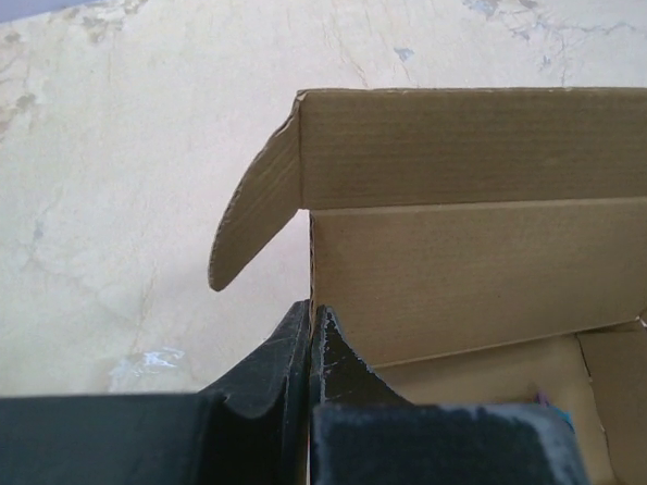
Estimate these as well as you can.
Estimate the distance from the camera to the point at (100,214). -> 0.311 metres
Estimate the distance from the camera to the point at (67,288). -> 0.287 metres
Estimate the distance from the camera to the point at (181,311). -> 0.281 metres
Estimate the distance from the camera to the point at (58,348). -> 0.270 metres
Estimate the distance from the camera to the point at (270,117). -> 0.351 metres
